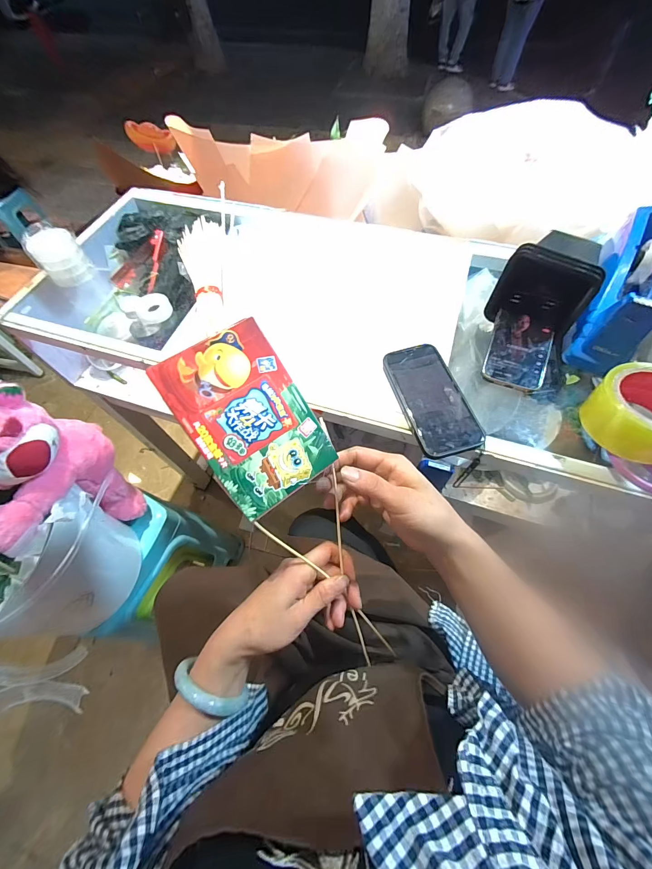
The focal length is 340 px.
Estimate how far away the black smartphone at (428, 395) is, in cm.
42.2
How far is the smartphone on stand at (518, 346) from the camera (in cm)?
44.5
